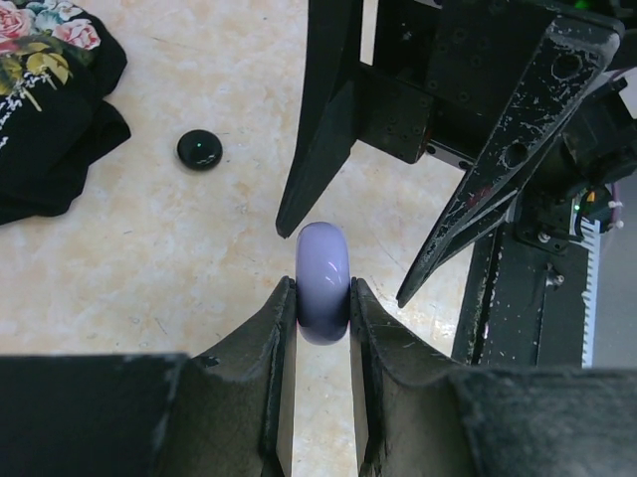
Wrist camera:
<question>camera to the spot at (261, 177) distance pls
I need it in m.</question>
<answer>about 0.444 m</answer>
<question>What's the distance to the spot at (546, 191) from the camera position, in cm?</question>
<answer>about 48.2 cm</answer>
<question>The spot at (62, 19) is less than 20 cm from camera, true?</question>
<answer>nope</answer>
